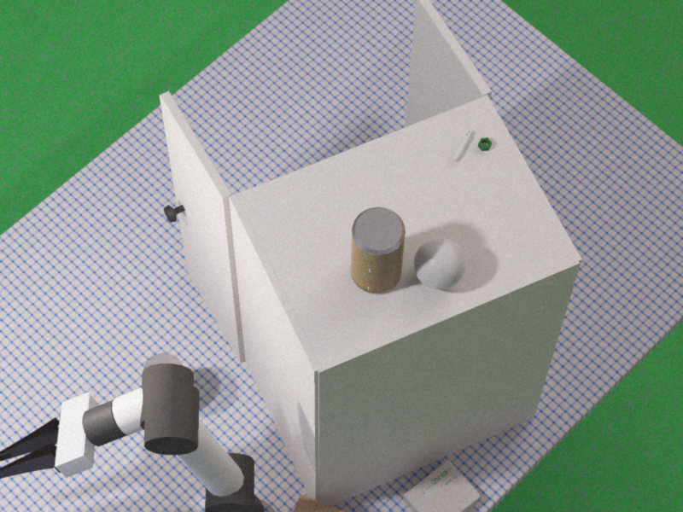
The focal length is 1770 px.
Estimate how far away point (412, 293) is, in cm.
227.4
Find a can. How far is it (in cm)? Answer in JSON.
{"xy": [377, 250], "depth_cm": 216.5}
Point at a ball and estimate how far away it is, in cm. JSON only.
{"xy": [440, 264], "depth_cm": 222.3}
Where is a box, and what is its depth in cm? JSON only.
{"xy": [442, 491], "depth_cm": 271.5}
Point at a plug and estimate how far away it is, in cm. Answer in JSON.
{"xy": [462, 146], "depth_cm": 236.1}
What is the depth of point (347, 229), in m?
2.314
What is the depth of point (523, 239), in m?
2.310
